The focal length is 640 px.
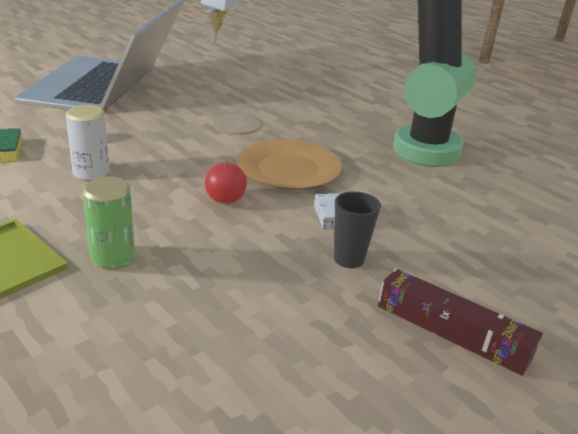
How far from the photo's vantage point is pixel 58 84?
146.9 cm

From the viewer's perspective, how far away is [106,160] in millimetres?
1122

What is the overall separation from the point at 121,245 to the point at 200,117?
0.565m

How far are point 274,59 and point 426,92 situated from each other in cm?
64.9

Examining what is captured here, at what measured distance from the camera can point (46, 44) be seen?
175.2 cm

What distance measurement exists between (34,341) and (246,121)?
73.9 cm

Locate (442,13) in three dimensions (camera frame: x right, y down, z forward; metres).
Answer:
(0.266, -0.355, 1.145)

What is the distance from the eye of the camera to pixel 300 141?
1280 millimetres

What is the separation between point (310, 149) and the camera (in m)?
1.262

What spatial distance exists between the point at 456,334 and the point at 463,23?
1.586m

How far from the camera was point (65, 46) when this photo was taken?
1745mm

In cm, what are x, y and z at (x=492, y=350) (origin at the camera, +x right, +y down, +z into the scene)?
(24.9, 16.4, 80.4)

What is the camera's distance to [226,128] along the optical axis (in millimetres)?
1335

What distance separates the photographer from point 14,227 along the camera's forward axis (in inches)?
38.26

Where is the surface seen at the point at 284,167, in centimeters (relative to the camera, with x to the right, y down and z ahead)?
(-0.9, -9.4, 120.7)

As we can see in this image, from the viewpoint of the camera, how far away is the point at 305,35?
1953 mm
